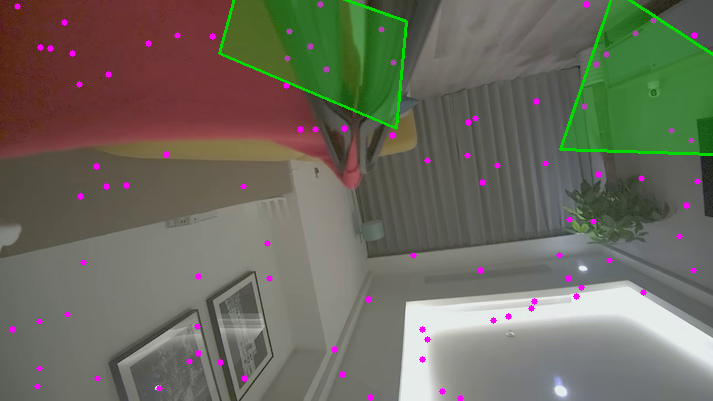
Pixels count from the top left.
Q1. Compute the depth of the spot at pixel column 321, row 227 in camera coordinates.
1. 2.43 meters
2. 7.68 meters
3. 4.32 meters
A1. 1.

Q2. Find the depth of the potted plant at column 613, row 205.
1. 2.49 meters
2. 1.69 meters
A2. 1.

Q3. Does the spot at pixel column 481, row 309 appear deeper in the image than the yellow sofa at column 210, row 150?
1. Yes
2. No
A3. 1.

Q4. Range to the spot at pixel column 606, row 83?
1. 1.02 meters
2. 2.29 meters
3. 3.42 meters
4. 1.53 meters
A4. 2.

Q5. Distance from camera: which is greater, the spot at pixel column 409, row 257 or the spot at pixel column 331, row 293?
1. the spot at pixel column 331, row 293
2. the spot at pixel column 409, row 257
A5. 2.

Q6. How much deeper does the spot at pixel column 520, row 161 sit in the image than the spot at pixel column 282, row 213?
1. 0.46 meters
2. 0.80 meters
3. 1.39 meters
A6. 3.

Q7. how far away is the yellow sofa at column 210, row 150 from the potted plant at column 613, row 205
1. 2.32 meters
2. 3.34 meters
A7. 2.

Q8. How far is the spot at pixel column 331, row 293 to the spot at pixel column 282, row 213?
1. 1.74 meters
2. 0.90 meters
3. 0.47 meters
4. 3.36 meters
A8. 2.

